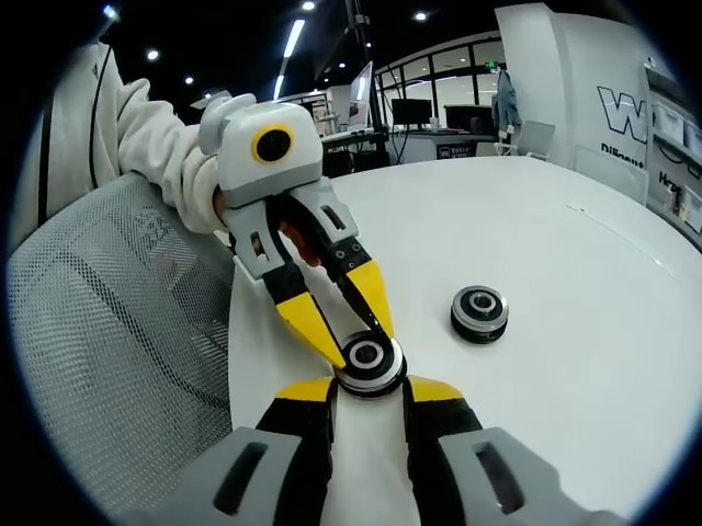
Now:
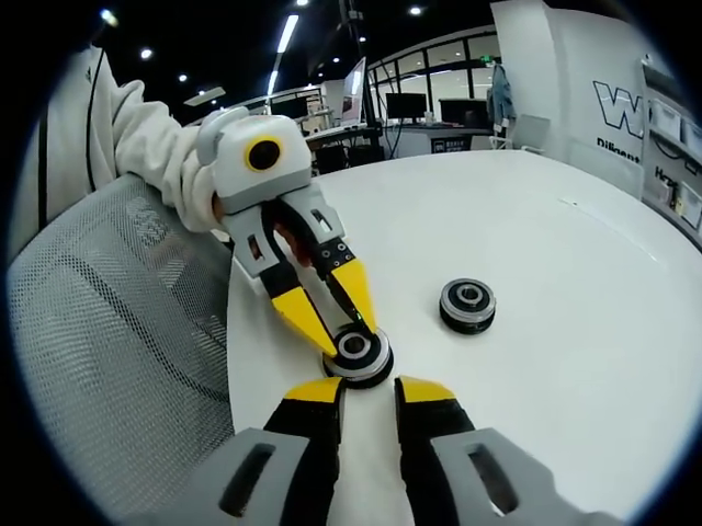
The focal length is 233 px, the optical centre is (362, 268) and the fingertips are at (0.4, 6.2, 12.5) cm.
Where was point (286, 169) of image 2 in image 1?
[296, 161]
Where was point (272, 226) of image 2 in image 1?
[277, 224]
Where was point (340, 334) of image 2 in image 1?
[351, 343]
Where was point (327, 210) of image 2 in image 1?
[339, 207]
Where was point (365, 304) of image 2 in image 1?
[383, 309]
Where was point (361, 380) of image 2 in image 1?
[373, 391]
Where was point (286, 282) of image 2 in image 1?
[292, 286]
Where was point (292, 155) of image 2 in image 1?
[303, 146]
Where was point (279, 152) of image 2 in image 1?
[289, 143]
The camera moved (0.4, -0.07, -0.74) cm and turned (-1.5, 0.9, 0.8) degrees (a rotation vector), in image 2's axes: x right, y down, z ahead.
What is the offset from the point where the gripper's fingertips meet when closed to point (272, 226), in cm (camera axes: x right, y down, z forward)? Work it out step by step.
Same point in image 1: (277, 224)
Lens distortion: small
Corrected for the turn = (277, 224) rotated by (1.5, -0.9, -0.8) degrees = (272, 219)
Disparity in y = 219 − 226 = -7 px, too small to triangulate
Depth ≈ 18.0 cm
Right of the camera ≈ -7.5 cm
Down from the camera ≈ -3.5 cm
From the fingertips = (right, down, depth) − fingertips = (-7.5, -3.5, 18.0) − (0.4, 6.2, 12.5) = (-7.9, -9.7, 5.5) cm
Would closing now pinch that exact spot? no
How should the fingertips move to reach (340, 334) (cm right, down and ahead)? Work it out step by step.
Same point in image 1: (351, 343)
Lens distortion: small
Corrected for the turn = (351, 343) rotated by (1.5, -0.9, -0.8) degrees = (348, 337)
Disparity in x = 348 − 340 = 8 px, too small to triangulate
Depth ≈ 14.1 cm
Right of the camera = (x − centre x) × depth ÷ focal length = (340 − 362) × 14.1 ÷ 233 = -1.3 cm
Down from the camera = (y − centre y) × depth ÷ focal length = (334 − 268) × 14.1 ÷ 233 = 4.0 cm
From the fingertips = (right, down, depth) − fingertips = (-1.3, 4.0, 14.1) − (0.4, 6.2, 12.5) = (-1.7, -2.2, 1.6) cm
Would closing now pinch that exact spot? no
